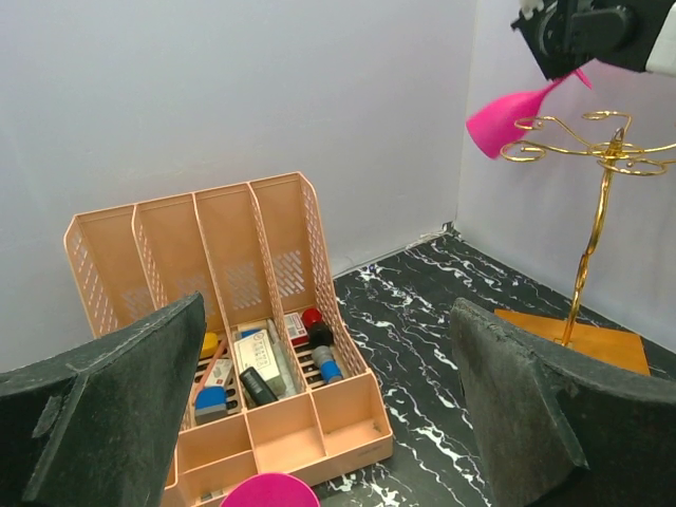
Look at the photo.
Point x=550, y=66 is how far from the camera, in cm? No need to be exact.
50 centimetres.
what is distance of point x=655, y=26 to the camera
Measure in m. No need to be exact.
0.33 metres.
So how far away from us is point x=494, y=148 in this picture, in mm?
645 millimetres.
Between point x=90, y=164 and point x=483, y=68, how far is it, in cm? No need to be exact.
74 centimetres.
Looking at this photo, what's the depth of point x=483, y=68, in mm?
826 millimetres.
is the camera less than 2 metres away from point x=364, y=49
Yep.
